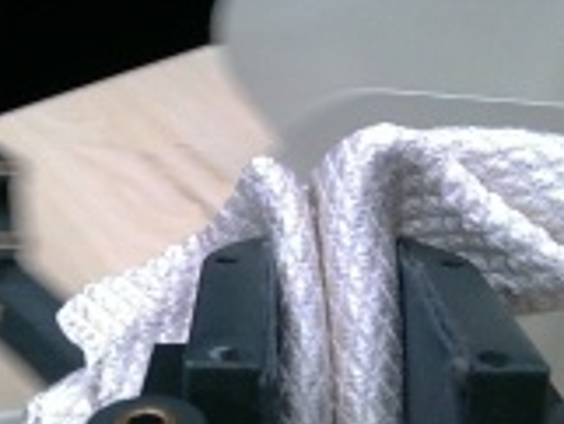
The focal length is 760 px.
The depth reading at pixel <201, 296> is 82 mm.
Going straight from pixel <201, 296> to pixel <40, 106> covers 499 mm.
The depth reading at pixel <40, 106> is 546 mm.
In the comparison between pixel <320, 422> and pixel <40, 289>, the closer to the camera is pixel <320, 422>.
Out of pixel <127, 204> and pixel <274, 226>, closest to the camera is pixel <274, 226>.
